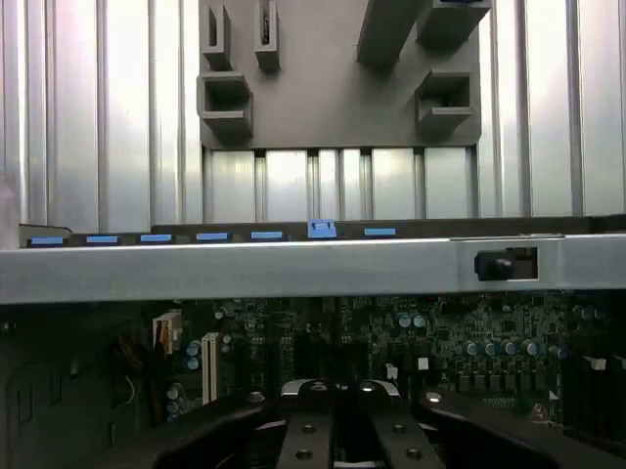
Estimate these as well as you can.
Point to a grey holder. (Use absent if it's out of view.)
(x=332, y=89)
